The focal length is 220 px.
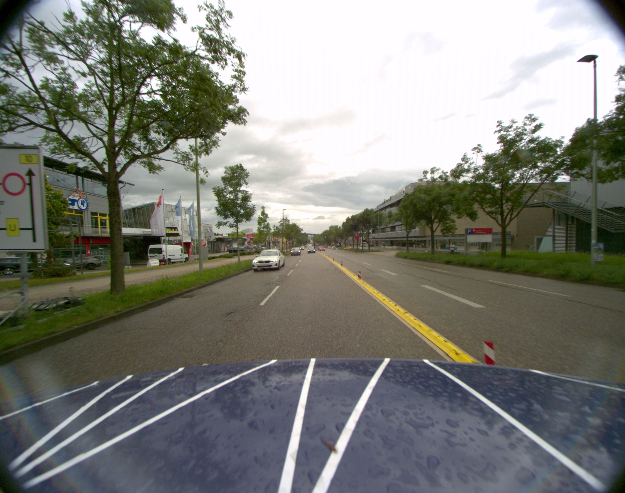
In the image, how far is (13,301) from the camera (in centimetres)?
690

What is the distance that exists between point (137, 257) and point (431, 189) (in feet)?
164

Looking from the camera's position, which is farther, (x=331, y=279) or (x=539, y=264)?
(x=539, y=264)

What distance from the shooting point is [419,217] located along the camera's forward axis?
1070 inches

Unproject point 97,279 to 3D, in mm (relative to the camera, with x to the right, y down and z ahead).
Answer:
(-11247, 1592, 11388)

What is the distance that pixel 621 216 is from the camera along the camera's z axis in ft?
52.8

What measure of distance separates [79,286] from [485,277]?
61.2ft

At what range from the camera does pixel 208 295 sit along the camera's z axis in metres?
8.21

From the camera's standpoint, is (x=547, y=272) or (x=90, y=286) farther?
(x=547, y=272)

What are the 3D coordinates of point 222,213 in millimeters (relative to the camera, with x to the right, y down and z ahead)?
(-6459, -2517, 15612)

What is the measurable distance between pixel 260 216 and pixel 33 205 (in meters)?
21.6

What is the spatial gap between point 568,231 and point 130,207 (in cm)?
6357

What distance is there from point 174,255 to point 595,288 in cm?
3334

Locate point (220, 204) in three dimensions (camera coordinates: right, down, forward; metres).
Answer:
(-6.44, -3.10, 15.23)

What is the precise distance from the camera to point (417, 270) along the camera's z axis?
14.0m

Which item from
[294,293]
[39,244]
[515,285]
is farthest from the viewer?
[515,285]

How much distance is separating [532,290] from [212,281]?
12.8 m

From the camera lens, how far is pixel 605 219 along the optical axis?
59.2 ft

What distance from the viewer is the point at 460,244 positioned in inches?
1711

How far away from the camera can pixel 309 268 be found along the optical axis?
652 inches

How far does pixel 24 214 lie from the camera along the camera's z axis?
413 centimetres

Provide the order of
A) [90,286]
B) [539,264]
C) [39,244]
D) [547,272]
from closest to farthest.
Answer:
[39,244] < [90,286] < [547,272] < [539,264]

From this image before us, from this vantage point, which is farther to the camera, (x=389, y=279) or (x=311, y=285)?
(x=389, y=279)
